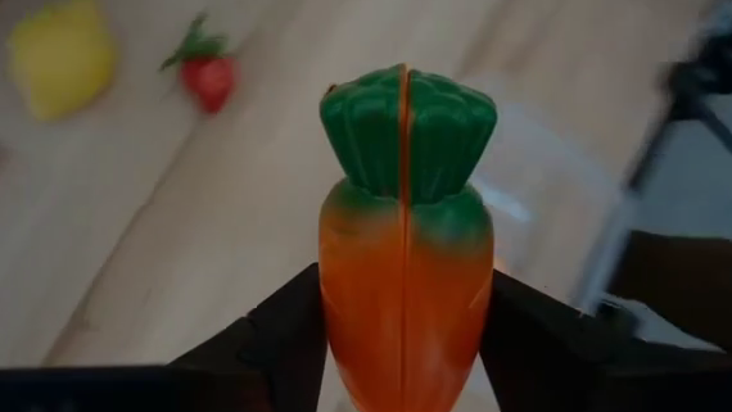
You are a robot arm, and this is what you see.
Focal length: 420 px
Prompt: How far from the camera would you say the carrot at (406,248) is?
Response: 8.1 cm.

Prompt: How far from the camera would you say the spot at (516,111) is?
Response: 35.5 cm.

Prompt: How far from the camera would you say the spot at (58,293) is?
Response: 24.2 cm.

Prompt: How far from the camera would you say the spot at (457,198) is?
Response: 8.4 cm.

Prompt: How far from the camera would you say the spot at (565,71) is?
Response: 37.2 cm.

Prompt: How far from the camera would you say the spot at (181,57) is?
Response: 25.9 cm.

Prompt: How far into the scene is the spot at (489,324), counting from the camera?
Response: 9.0 cm.

